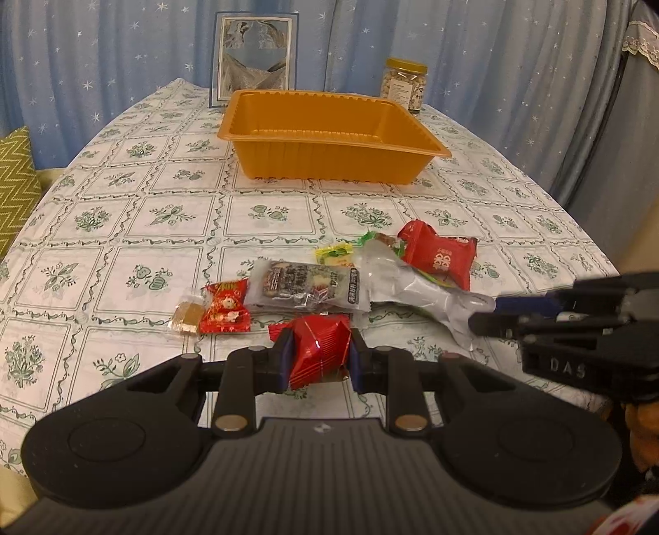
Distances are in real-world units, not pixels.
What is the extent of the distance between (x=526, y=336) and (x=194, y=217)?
0.289m

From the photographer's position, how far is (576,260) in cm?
31.2

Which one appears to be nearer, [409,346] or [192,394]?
[192,394]

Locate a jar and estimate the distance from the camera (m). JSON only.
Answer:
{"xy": [406, 84], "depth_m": 0.570}

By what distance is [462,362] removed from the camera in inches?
3.46

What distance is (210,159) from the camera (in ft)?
1.240

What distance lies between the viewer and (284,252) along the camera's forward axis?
0.263 m

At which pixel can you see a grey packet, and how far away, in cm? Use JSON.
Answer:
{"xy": [309, 284], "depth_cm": 20.8}

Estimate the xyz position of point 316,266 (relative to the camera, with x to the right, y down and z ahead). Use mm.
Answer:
(-4, 4, 219)

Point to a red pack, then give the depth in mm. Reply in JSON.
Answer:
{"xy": [319, 350], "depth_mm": 129}

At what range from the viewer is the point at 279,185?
1.133 feet

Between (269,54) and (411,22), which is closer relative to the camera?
(269,54)

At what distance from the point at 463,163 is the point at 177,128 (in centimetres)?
50.1

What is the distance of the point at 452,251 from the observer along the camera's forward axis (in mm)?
247

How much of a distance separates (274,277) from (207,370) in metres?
0.124

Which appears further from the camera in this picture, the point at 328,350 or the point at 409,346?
the point at 409,346

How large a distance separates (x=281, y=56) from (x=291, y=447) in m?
0.653

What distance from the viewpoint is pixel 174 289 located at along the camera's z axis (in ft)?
0.712

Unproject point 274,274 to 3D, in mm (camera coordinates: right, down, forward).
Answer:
(-33, 10, 214)

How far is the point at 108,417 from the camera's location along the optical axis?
51 mm
